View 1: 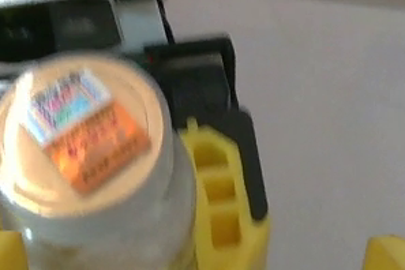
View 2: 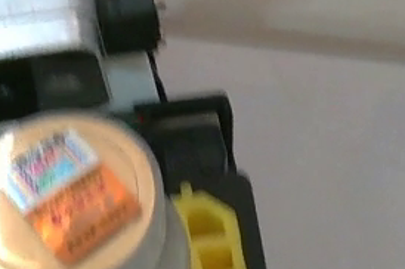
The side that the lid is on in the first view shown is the left.
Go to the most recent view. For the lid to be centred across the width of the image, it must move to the right.
